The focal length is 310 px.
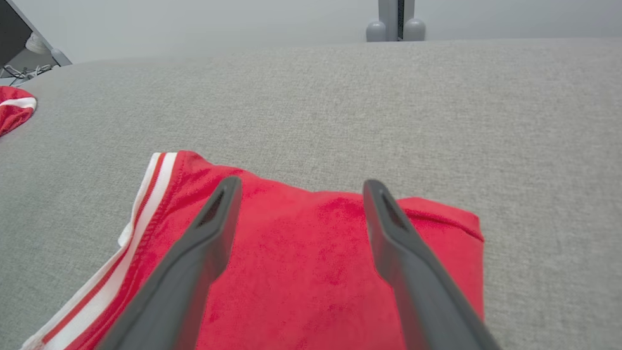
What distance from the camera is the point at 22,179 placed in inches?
12.32

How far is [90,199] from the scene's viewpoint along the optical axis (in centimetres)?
26.9

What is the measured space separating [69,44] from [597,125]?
1202 mm

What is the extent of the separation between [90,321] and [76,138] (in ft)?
0.778

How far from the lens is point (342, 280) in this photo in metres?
0.167

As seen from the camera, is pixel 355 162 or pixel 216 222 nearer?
pixel 216 222

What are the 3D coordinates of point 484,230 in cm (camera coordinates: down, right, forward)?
(3.2, 10.2, 18.3)

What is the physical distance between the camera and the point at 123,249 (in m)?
0.203

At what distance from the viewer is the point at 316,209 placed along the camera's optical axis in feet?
0.653

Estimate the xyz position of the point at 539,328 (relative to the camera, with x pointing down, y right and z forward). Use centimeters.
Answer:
(7.6, 11.2, 15.0)

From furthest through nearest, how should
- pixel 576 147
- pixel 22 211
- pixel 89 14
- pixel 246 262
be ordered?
pixel 89 14 → pixel 22 211 → pixel 576 147 → pixel 246 262

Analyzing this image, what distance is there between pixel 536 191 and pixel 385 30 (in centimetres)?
51.2

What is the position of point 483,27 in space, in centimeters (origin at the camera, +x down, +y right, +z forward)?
(-26.6, 31.1, 55.2)

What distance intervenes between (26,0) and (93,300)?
103.4 centimetres

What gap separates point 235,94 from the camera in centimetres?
32.5

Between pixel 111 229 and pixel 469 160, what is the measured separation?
0.898 ft

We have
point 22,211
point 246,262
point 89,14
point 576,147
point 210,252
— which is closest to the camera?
point 210,252

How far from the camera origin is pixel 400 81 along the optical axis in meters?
0.287

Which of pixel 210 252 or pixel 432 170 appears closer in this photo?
pixel 210 252

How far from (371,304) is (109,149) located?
0.965ft

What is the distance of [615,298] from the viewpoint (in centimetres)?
15.1

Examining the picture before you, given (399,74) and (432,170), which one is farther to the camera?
(399,74)

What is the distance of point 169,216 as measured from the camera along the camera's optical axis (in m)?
0.213
